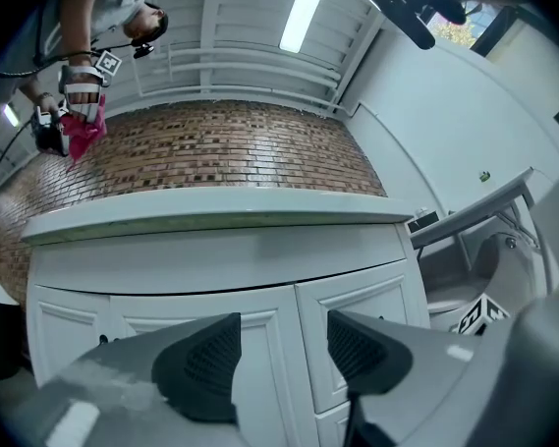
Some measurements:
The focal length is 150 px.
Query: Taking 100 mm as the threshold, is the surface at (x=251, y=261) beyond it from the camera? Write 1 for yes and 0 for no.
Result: 1
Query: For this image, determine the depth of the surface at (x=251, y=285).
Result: The camera is 192 mm from the surface at (x=251, y=285).
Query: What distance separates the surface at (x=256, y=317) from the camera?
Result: The camera is 178 mm from the surface at (x=256, y=317).
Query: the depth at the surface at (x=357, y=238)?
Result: 265 mm, roughly.
